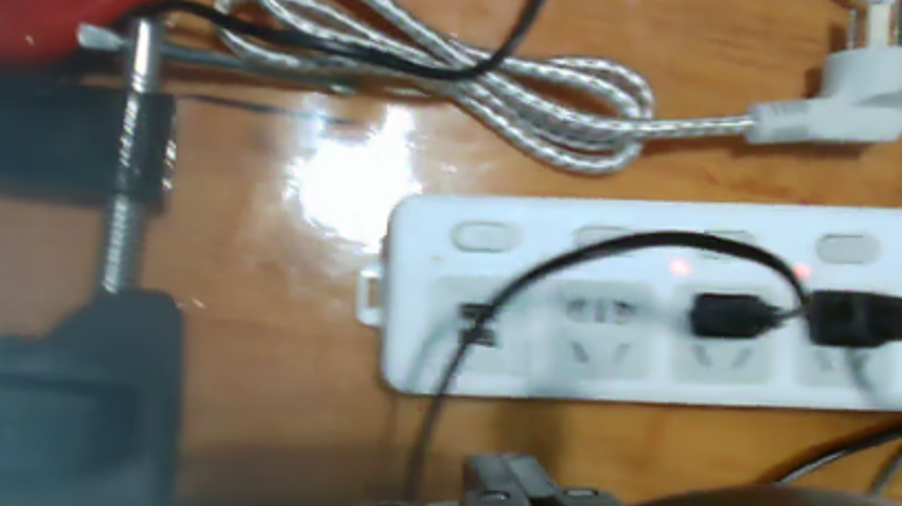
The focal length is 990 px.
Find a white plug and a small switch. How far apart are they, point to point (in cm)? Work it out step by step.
White plug: at (872, 102), depth ≈ 35.0 cm
Small switch: at (480, 236), depth ≈ 34.3 cm
Offset across the image ≈ 14.6 cm
Depth offset = 35.0 - 34.3 = 0.7 cm
Distance = √(offset across the image² + depth offset²) = √(14.6² + 0.7²) = 14.6 cm
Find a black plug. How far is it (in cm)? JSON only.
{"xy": [856, 320], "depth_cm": 32.8}
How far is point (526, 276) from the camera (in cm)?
34.3
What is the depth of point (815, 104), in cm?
35.2
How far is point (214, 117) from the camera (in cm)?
37.3
